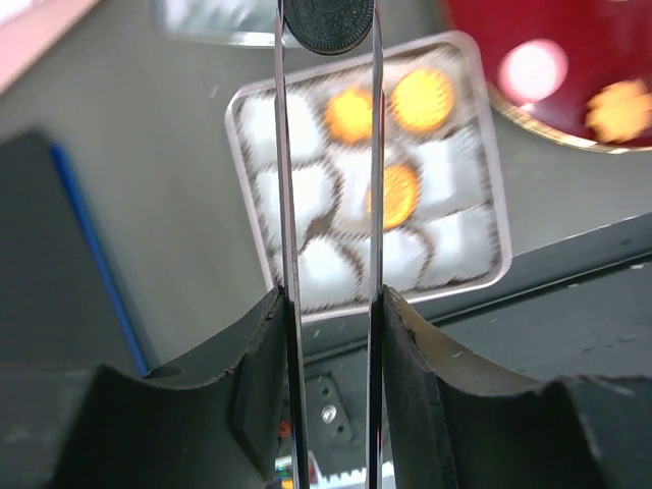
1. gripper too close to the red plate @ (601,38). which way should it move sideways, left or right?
left
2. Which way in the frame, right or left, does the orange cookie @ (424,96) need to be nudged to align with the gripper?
left
